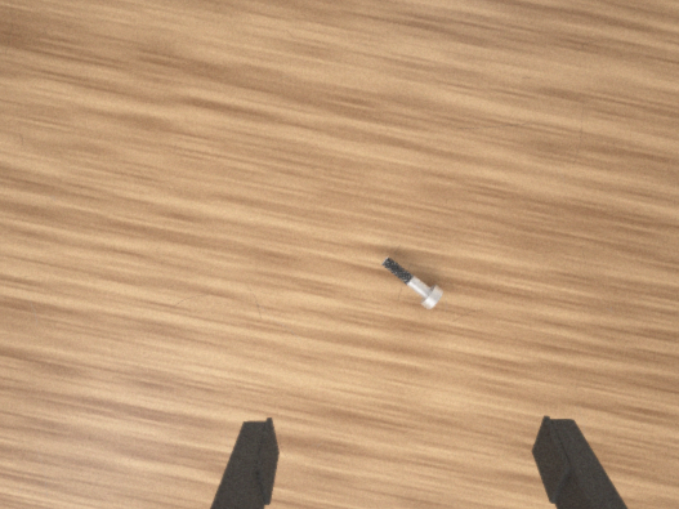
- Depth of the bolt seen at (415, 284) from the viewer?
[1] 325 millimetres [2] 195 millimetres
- [2] 195 millimetres
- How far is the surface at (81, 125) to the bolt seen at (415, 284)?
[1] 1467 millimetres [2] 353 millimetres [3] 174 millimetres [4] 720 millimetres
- [3] 174 millimetres
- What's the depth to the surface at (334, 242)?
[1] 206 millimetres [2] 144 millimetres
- [1] 206 millimetres
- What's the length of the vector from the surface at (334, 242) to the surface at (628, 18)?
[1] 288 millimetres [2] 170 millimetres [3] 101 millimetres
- [2] 170 millimetres
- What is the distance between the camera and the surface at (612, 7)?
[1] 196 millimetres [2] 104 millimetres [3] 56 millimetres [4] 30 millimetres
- [1] 196 millimetres
